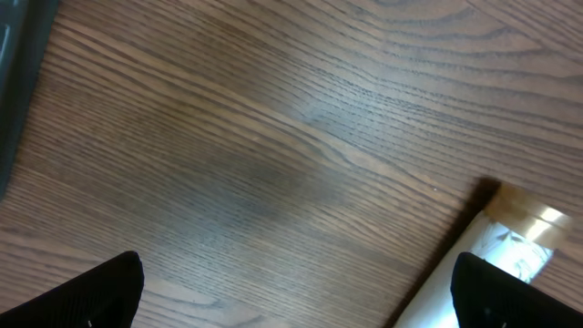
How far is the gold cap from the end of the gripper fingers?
approximately 193 millimeters
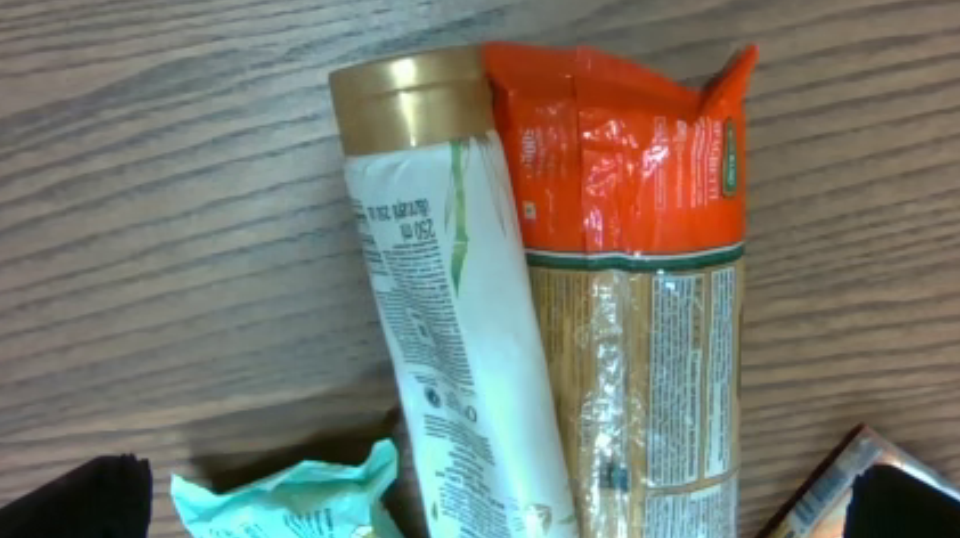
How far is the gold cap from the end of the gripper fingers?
approximately 134 millimeters
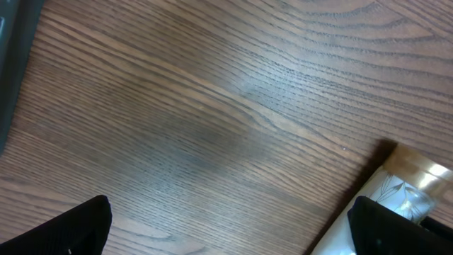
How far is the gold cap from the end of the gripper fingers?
approximately 192 millimeters
